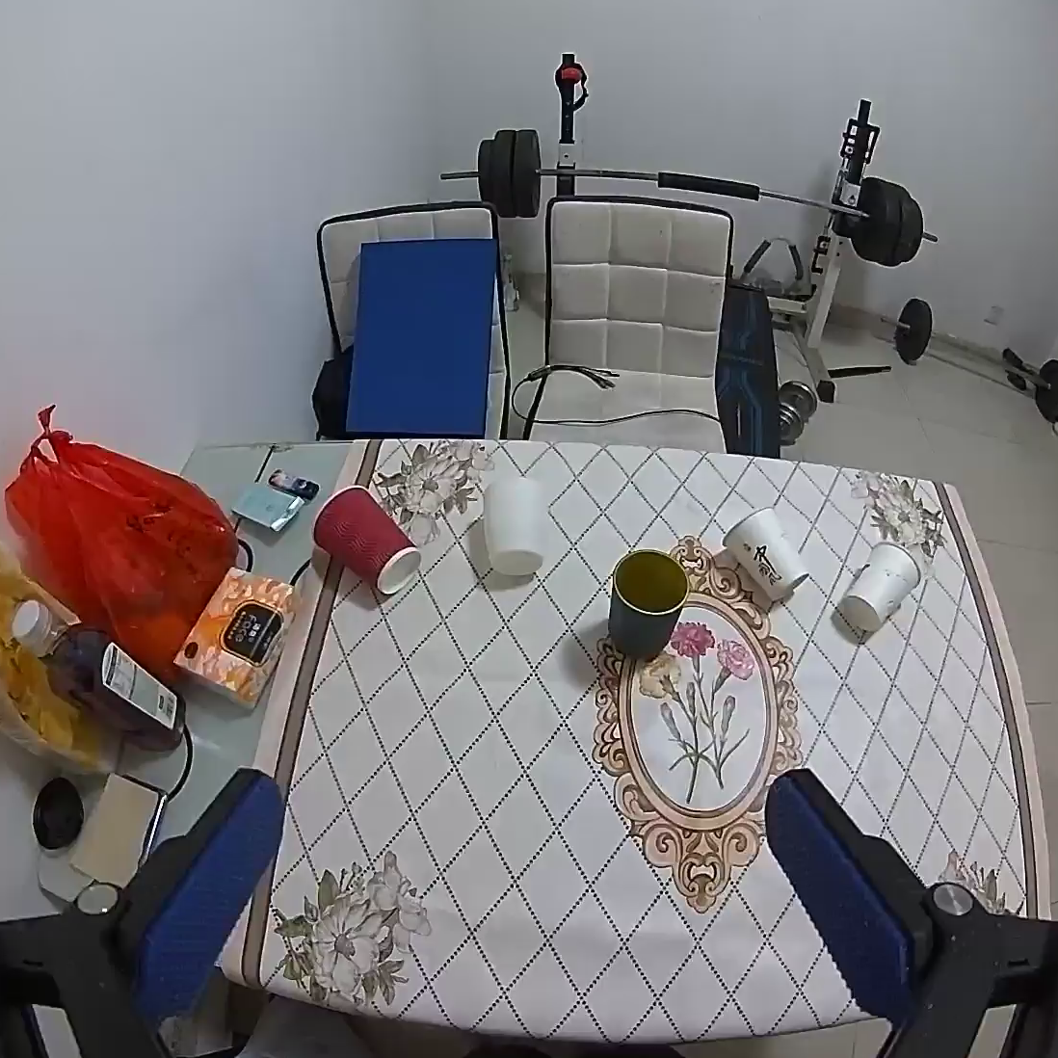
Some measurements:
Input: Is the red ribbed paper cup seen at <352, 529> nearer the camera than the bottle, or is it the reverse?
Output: the bottle
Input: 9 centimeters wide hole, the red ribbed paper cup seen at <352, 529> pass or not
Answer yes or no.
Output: yes
